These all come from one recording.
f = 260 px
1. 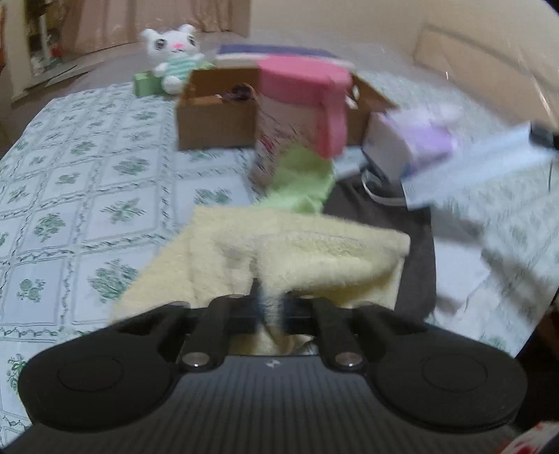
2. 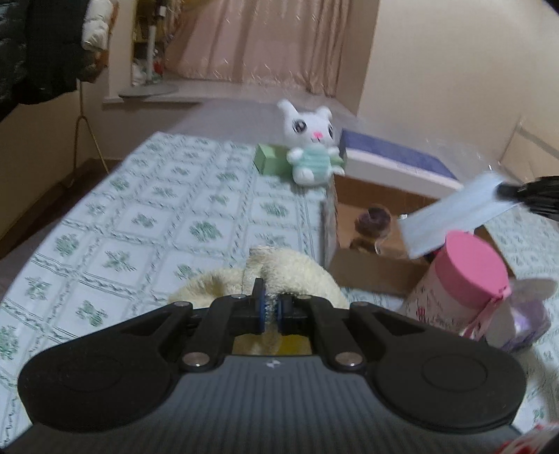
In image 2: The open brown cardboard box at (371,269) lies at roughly 11.8 inches from the camera.
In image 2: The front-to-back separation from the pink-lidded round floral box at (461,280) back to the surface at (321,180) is 13.2 inches.
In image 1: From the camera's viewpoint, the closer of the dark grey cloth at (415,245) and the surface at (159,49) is the dark grey cloth at (415,245).
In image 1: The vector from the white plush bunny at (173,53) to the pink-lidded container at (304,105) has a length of 16.1 inches.
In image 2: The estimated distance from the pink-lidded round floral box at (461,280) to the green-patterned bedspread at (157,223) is 15.4 inches.
